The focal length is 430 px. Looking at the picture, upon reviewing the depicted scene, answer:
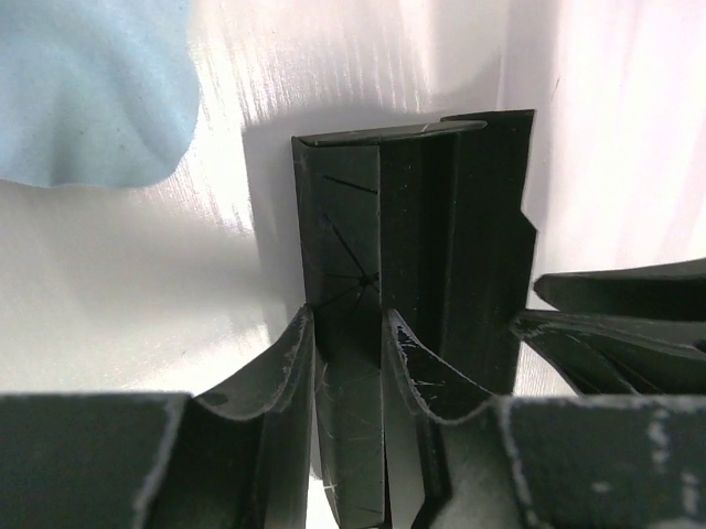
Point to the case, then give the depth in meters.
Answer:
(348, 419), 0.153 meters

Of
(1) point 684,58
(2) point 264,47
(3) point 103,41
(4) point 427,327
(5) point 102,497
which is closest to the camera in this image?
(5) point 102,497

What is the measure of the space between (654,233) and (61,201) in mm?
385

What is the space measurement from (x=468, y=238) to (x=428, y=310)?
0.107 ft

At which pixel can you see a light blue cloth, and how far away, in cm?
[89, 89], 9.3 cm

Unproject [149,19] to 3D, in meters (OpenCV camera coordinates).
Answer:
(-0.045, -0.054, 0.095)

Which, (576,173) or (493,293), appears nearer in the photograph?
(493,293)

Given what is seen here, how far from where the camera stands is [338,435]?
15.5 centimetres

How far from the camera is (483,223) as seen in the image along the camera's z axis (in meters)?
0.173

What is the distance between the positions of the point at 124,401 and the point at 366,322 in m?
0.107

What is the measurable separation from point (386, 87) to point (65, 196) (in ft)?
0.331

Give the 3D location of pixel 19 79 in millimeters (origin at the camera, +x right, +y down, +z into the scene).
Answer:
(-68, -37, 87)

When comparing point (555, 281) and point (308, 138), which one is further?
point (555, 281)

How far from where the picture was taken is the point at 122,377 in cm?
12.6

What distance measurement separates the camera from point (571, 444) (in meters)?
0.031

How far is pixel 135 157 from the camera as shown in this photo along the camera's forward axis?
0.107m

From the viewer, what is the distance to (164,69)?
101 mm

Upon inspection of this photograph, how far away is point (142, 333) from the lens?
0.125 meters

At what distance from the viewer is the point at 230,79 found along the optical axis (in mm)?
116
